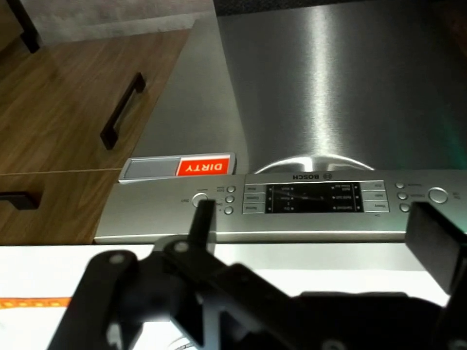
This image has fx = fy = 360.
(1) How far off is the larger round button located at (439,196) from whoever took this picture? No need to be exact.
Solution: 43 centimeters
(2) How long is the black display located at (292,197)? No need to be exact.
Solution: 12 centimeters
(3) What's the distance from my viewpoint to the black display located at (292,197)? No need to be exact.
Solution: 46 centimeters
